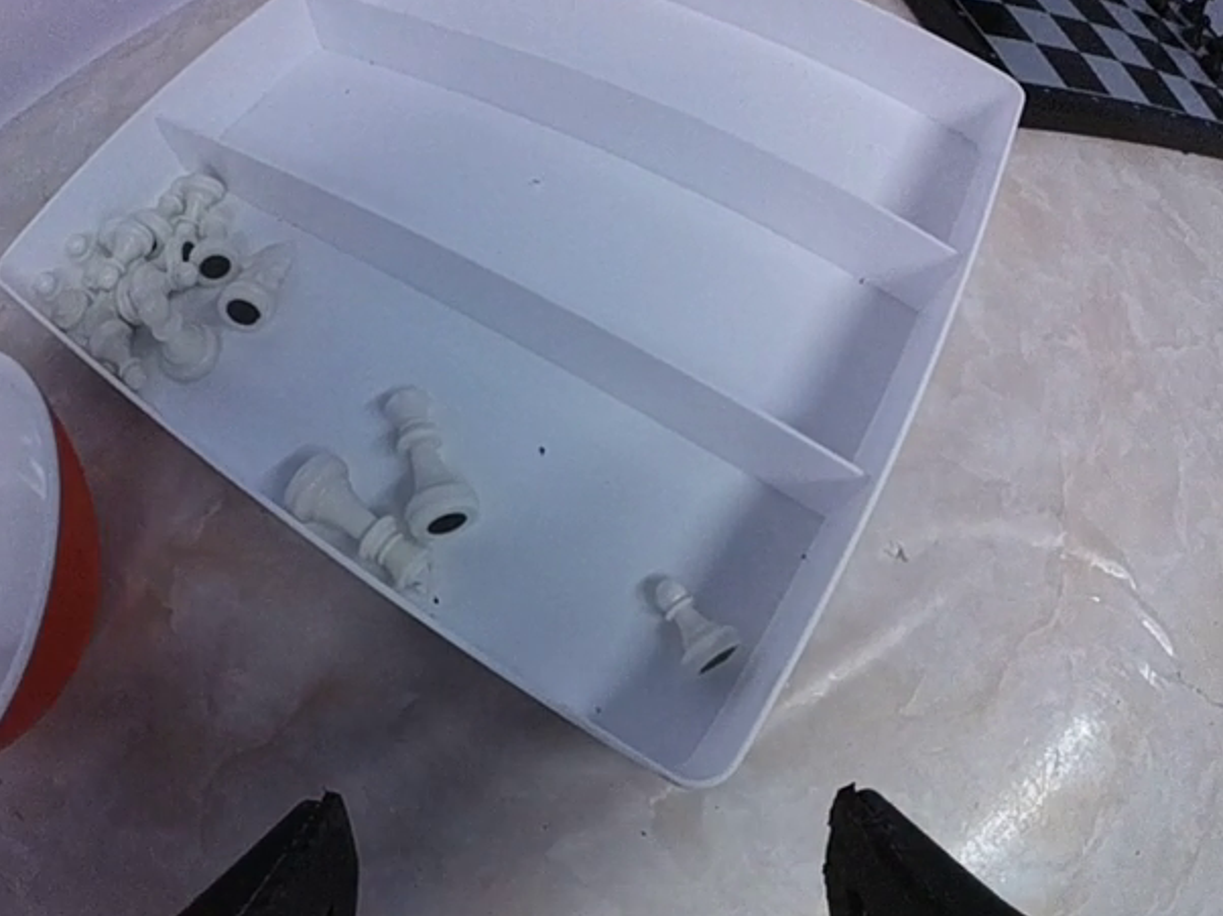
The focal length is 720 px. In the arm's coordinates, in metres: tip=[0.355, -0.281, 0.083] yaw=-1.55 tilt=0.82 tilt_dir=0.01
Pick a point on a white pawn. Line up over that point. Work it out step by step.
White pawn: pixel (443, 502)
Where the gripper would land: (585, 799)
Gap right in the image ≈ -0.034 m
Gap up in the image ≈ 0.072 m
Image right, in the arm's axes = (cos(yaw), sin(yaw)) = (cos(-1.55), sin(-1.55)) = (0.021, -1.000)
Image up, in the arm's axes = (-sin(yaw), cos(yaw)) = (1.000, 0.021)
Move = gap right × image right + gap up × image up = -0.034 × (0.021, -1.000) + 0.072 × (1.000, 0.021) = (0.071, 0.036) m
Target = tip + move = (0.355, -0.281) + (0.071, 0.036) = (0.426, -0.245) m
Length of the move = √(0.071² + 0.036²) = 0.080 m
Already lined up (within 0.02 m)? 0.080 ≥ 0.02, so no
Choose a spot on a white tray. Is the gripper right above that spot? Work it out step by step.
White tray: pixel (661, 236)
Where the gripper would land: (585, 799)
Gap right in the image ≈ 0.027 m
Gap up in the image ≈ 0.161 m
Image right, in the arm's axes = (cos(yaw), sin(yaw)) = (cos(-1.55), sin(-1.55)) = (0.021, -1.000)
Image up, in the arm's axes = (-sin(yaw), cos(yaw)) = (1.000, 0.021)
Move = gap right × image right + gap up × image up = 0.027 × (0.021, -1.000) + 0.161 × (1.000, 0.021) = (0.162, -0.024) m
Target = tip + move = (0.355, -0.281) + (0.162, -0.024) = (0.517, -0.305) m
Length of the move = √(0.162² + (-0.024)²) = 0.164 m
Lined up (within 0.02 m)? 0.164 ≥ 0.02, so no
